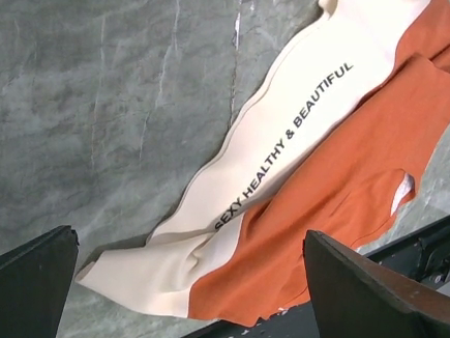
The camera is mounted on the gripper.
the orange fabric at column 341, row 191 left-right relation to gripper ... right
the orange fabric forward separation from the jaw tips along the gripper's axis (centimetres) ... 9.1
